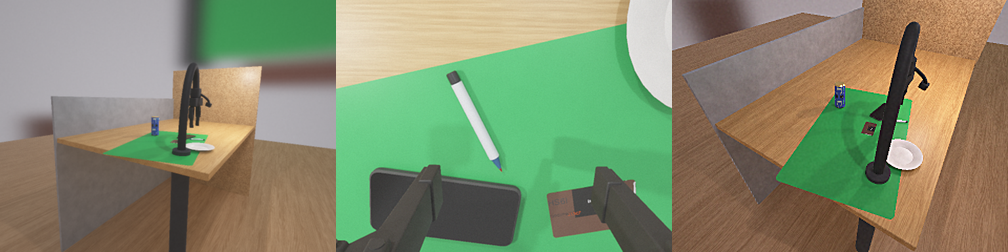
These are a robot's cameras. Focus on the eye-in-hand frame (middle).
What movement along the gripper's own three axes takes its tips to the card? Move the gripper 6.5 cm right, 8.4 cm down and 8.8 cm forward.
If you want to line up with the phone, is it a left or a right move? Left for the phone.
Compute the lateral displacement of the pen from the center of the fingertips. 3.2 cm left, roughly.
What's the approach distance from the fingertips to the phone? The phone: 8.2 cm.
Vertically, in the gripper's view, how far is the pen from the jaws' center line? Shift 1.6 cm up to line up.
If the gripper moves 6 cm in the direction it points, is it still short of the pen, or not? (Y/N) Y
